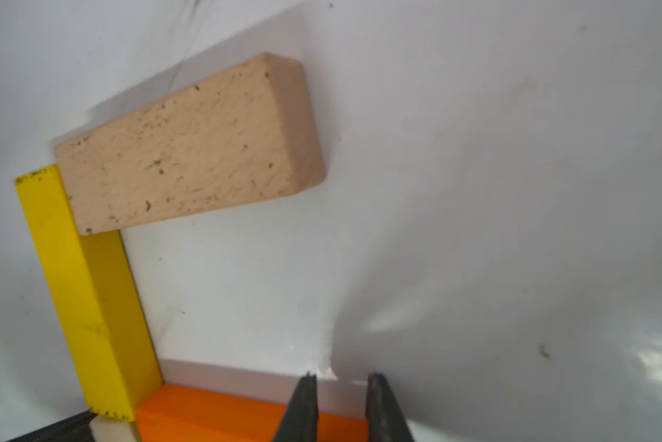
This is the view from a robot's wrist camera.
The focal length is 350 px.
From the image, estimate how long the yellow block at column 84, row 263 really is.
8.4cm.
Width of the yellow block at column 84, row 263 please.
3.1cm.
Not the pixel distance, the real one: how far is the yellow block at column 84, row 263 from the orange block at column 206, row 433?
6.5cm.
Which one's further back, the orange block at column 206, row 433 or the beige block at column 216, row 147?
The orange block.
